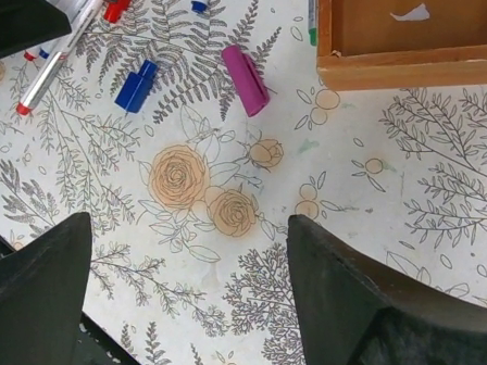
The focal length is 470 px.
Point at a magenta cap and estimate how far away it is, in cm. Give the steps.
Position in the image: (246, 79)
Edges: (231, 45), (260, 110)
Size in the image = √((260 - 231)² + (110 - 45)²) = 71 px
Physical size ≈ 4.2 cm
Depth = focal length × physical size / size in the image = 470 × 4.2 / 71 = 27.8 cm
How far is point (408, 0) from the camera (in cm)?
23.5
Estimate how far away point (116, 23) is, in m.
0.311
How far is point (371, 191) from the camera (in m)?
0.243
